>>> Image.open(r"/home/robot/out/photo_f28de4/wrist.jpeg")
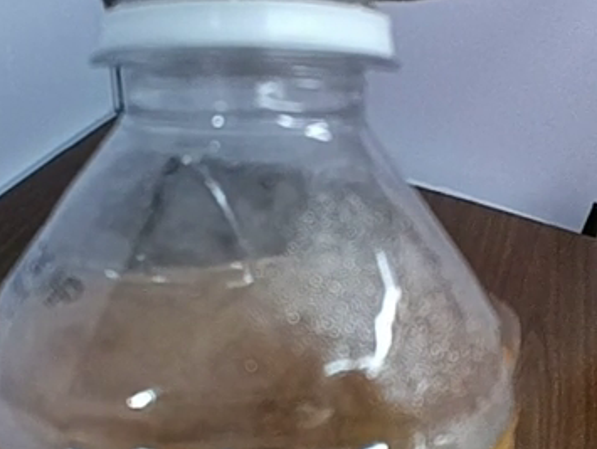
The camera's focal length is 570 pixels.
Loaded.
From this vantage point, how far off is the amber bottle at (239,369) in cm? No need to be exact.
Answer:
5 centimetres
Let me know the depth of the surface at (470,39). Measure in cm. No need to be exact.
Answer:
63 centimetres
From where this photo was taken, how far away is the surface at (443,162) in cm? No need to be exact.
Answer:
72 centimetres
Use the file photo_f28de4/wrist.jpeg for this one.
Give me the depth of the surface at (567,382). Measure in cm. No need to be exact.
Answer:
46 centimetres
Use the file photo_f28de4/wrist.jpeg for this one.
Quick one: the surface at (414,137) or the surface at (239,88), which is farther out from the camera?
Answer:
The surface at (414,137)
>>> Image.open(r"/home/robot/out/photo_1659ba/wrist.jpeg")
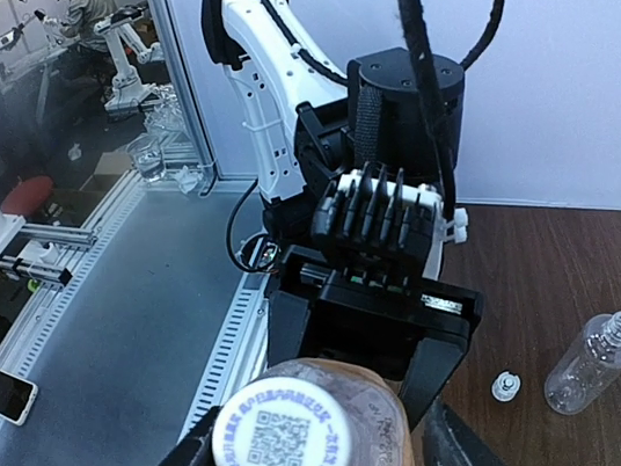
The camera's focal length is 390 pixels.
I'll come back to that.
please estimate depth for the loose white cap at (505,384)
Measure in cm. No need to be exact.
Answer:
42 centimetres
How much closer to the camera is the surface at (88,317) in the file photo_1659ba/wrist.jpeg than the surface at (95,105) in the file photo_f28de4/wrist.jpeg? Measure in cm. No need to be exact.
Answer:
18 centimetres
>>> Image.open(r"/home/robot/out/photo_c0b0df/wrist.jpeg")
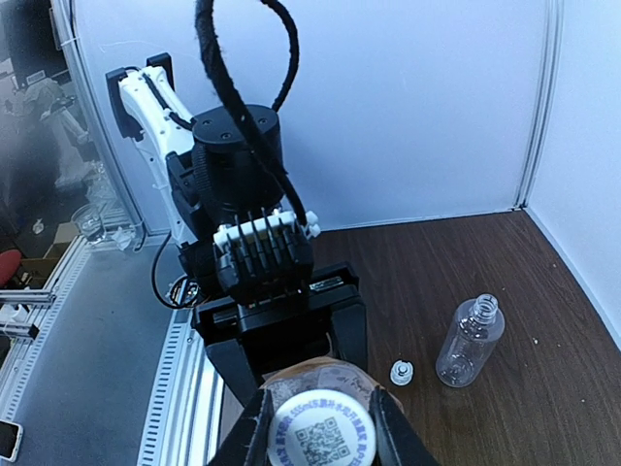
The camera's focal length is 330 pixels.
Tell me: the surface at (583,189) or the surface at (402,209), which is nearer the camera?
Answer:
The surface at (583,189)
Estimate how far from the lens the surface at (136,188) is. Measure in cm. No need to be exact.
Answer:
70 centimetres
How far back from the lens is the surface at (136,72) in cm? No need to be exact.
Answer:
34 centimetres
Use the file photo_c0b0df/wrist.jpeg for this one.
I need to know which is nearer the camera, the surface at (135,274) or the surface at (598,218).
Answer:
The surface at (598,218)
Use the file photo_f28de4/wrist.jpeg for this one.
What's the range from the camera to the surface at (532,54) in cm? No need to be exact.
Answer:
61 centimetres
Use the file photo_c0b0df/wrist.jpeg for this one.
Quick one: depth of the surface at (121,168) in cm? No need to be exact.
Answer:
67 centimetres
